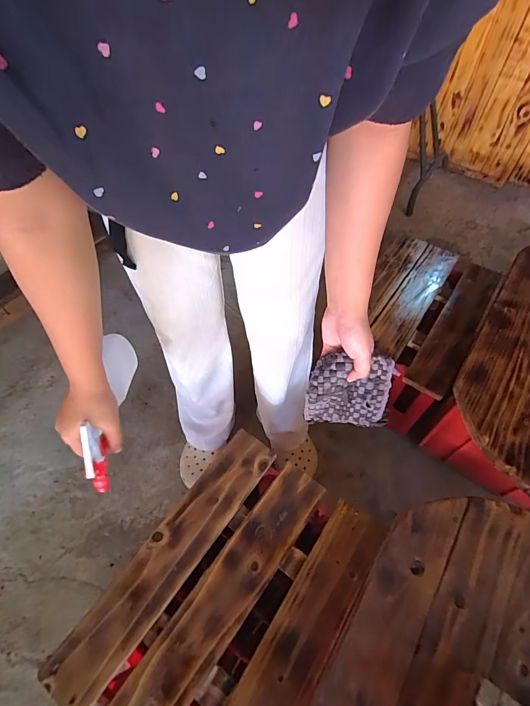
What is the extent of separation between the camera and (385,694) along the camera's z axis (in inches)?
15.66

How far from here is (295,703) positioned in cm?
47.0

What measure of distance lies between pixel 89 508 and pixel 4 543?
0.598ft

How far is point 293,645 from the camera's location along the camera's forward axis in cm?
50.1

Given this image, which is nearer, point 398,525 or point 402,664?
point 402,664

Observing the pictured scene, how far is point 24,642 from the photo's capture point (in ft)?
2.324

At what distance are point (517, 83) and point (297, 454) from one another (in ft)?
4.799

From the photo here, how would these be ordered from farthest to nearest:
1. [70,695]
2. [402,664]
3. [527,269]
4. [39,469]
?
[39,469], [527,269], [70,695], [402,664]

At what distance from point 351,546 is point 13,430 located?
0.919 metres

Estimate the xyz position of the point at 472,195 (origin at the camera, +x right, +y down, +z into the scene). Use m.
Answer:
(0.844, -0.641, 1.448)

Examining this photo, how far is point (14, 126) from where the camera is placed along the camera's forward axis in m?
0.181

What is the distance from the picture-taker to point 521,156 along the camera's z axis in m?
1.356

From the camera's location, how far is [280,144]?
0.237m

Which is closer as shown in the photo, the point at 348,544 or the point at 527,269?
the point at 348,544

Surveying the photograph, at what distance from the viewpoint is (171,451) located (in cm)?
93.0

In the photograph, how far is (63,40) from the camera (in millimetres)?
175

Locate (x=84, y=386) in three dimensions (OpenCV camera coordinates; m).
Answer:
(-0.226, 0.042, 0.446)

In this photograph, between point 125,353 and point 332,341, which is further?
point 125,353

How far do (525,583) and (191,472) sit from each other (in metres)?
0.652

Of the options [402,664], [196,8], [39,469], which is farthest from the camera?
[39,469]

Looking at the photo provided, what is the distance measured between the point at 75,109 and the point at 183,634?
62.1 centimetres

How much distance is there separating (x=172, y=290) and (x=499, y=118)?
4.842 ft

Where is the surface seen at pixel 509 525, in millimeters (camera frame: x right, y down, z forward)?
(346, 243, 503)
